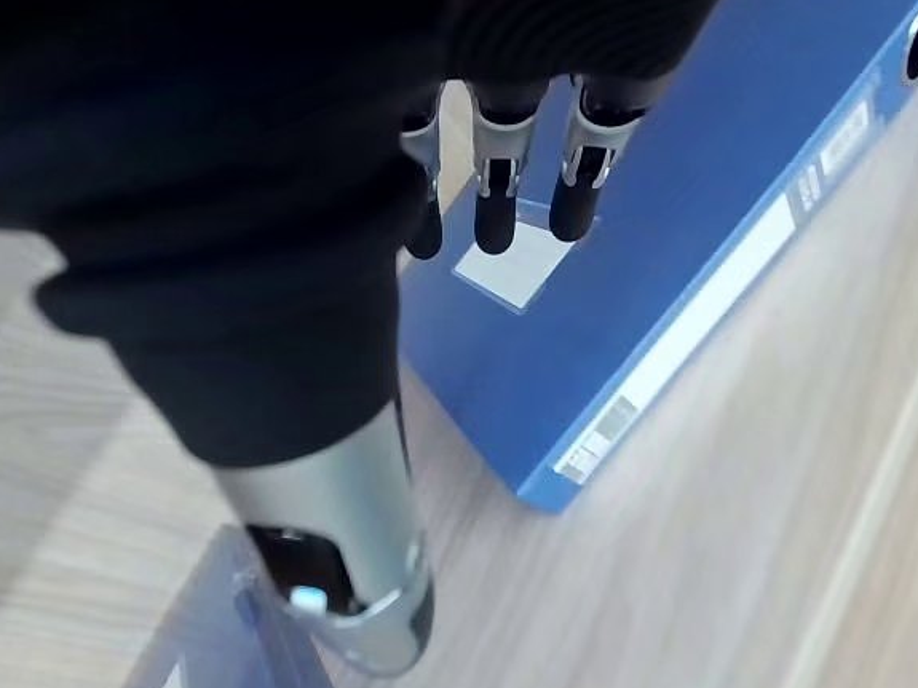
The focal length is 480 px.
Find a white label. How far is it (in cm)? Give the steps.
Position in the image: (848, 138)
Edges: (822, 171), (869, 111)
Apparent span = √((869 - 822)² + (171 - 111)²) = 76 px
Physical span ≈ 2.9 cm
Distance from the camera = focal length · physical span / apparent span = 480 · 2.9 / 76 = 18.3 cm
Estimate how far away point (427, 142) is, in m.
0.134
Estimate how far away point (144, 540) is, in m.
0.372
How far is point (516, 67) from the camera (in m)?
0.071
